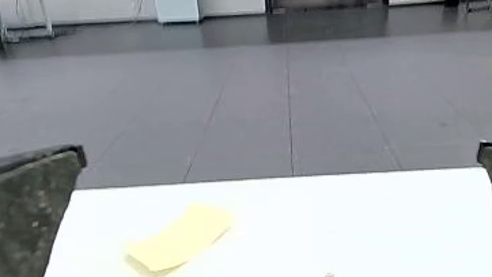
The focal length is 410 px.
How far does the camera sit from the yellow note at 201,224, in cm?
It's about 35.7 centimeters away.
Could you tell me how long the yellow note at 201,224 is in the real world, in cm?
Best guess, 8.1 centimeters.
